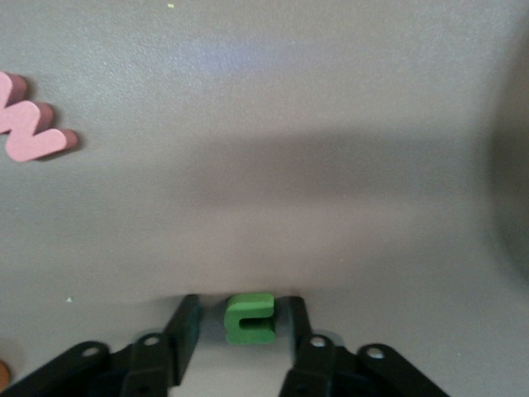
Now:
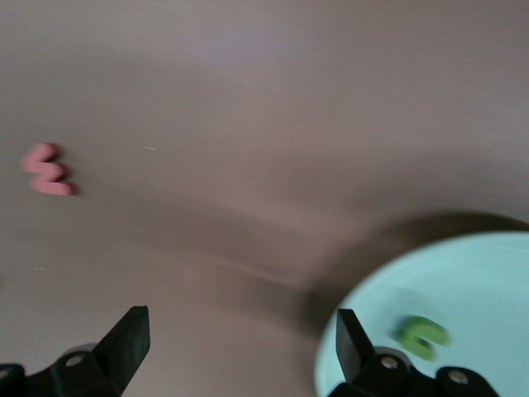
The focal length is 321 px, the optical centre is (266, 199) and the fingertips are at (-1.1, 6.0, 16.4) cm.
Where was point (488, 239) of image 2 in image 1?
out of view
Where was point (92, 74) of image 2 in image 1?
out of view
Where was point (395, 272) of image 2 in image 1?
out of view
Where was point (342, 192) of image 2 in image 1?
out of view
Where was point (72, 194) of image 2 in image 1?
[74, 145]
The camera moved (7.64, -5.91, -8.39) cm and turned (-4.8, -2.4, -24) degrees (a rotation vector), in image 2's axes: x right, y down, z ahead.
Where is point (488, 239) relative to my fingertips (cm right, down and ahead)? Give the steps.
Same point in image 1: out of view, so can't triangulate
Depth by eye ~ 15.9 cm
Right of the camera = (x - centre x) * depth / focal length = (488 - 266) * 15.9 / 321 = 11.0 cm
Down from the camera = (y - centre y) * depth / focal length = (239 - 199) * 15.9 / 321 = 2.0 cm
From the fingertips = (right, down, depth) - fingertips = (11.0, 2.0, 15.9) - (-1.1, 6.0, 16.4) = (12.1, -4.0, -0.5) cm
Is that point where the fingertips would close? no
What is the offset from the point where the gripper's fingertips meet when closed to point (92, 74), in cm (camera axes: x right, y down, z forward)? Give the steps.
Same point in image 1: out of view, so can't triangulate
Depth by eye ~ 19.4 cm
Right of the camera ~ -10.7 cm
Down from the camera ~ -7.6 cm
From the fingertips = (right, down, depth) - fingertips = (-10.7, -7.6, 19.4) - (-1.1, 6.0, 16.4) = (-9.6, -13.6, 3.0) cm
Is that point where the fingertips would close? no
